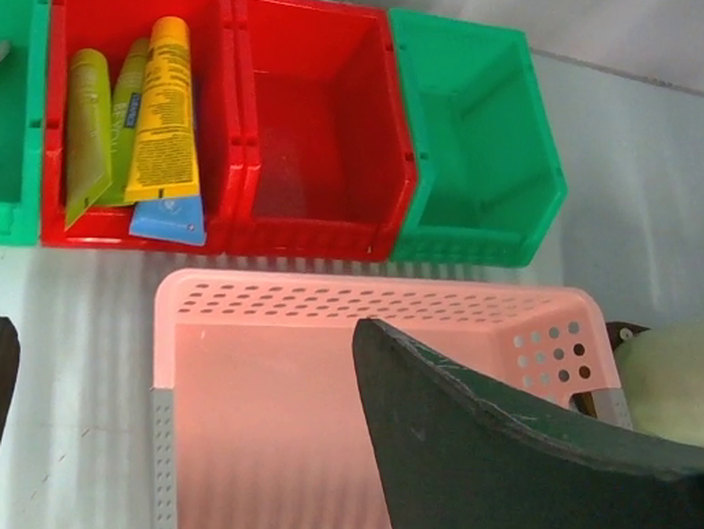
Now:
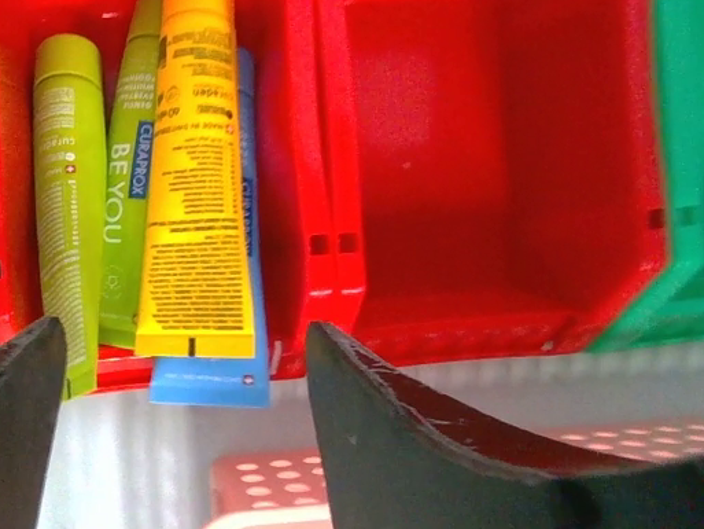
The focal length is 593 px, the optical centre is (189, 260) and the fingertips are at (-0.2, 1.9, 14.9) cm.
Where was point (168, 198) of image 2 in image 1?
[151, 117]
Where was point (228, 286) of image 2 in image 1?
[184, 159]
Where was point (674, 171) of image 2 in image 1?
[414, 135]
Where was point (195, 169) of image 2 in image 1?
[168, 103]
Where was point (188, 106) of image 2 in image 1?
[165, 75]
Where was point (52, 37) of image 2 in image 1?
[85, 49]
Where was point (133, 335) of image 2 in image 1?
[123, 195]
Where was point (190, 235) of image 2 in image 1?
[163, 135]
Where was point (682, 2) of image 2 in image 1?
[410, 64]
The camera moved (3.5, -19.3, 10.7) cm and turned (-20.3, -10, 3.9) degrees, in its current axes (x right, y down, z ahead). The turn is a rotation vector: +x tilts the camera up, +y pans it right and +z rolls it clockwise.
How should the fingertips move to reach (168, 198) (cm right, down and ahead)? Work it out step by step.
Same point in image 1: (151, 117)
Lens distortion: small
Without the rotation = (151, 117) rotated by (20.3, 10, -3.9) degrees = (239, -139)
Shift in y = -139 - 198 = -337 px
Pixels from centre = -139 - 260 = -399 px
Depth = (focal length * move down - pixels from centre * move ahead) / shift = (593 * (-19.3) - (-399) * 10.7) / (-337) = (-11444.9 - (-4269.3)) / (-337) = -7175.6 / (-337) = 21.3 cm
Right of the camera = (x - centre x) * depth / focal length = (168 - 189) * 21.3 / 593 = -0.8 cm
Down from the camera = (y - centre y) * depth / focal length = (198 - 260) * 21.3 / 593 = -2.2 cm
From the fingertips = (right, down, depth) - fingertips = (-0.8, -2.2, 21.3) - (-0.2, 1.9, 14.9) = (-0.6, -4.1, 6.4) cm
Would closing now pinch that exact spot? no
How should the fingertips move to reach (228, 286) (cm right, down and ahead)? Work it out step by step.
Same point in image 1: (184, 159)
Lens distortion: small
Without the rotation = (184, 159) rotated by (20.3, 10, -3.9) degrees = (280, -89)
Shift in y = -89 - 286 = -375 px
Pixels from centre = -89 - 260 = -349 px
Depth = (focal length * move down - pixels from centre * move ahead) / shift = (593 * (-19.3) - (-349) * 10.7) / (-375) = (-11444.9 - (-3734.3)) / (-375) = -7710.6 / (-375) = 20.6 cm
Right of the camera = (x - centre x) * depth / focal length = (228 - 189) * 20.6 / 593 = 1.4 cm
Down from the camera = (y - centre y) * depth / focal length = (286 - 260) * 20.6 / 593 = 0.9 cm
From the fingertips = (right, down, depth) - fingertips = (1.4, 0.9, 20.6) - (-0.2, 1.9, 14.9) = (1.6, -1.0, 5.7) cm
Would closing now pinch that exact spot? no
